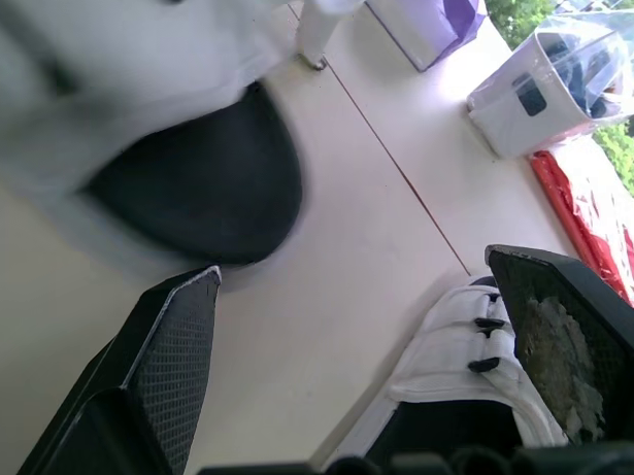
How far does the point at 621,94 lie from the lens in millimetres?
370

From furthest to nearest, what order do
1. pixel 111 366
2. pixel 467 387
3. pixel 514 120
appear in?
pixel 514 120
pixel 467 387
pixel 111 366

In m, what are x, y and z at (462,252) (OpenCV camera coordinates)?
(0.121, 0.013, 0.336)

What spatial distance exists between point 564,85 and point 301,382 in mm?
345

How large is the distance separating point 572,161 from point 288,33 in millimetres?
368

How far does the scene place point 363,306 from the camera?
0.254m

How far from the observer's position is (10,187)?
164 millimetres

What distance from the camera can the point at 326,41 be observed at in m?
0.279

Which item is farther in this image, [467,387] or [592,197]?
[592,197]

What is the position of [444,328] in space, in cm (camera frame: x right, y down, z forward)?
(8.0, 5.7, 25.2)

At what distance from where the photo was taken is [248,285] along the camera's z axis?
0.213 m

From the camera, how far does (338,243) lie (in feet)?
0.850

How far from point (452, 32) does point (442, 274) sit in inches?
8.27

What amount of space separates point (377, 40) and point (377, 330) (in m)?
0.266

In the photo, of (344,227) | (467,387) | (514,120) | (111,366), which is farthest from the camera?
(514,120)

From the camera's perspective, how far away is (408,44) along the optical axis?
1.235 feet

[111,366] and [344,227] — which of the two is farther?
[344,227]

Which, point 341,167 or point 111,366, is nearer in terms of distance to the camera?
point 111,366

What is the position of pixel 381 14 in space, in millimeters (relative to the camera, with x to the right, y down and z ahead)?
(60, -206, 371)

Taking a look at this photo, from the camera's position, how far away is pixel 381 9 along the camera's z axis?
1.205 feet

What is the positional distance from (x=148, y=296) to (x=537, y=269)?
0.076 meters

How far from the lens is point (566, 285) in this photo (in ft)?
0.229

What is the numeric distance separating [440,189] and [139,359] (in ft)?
1.059
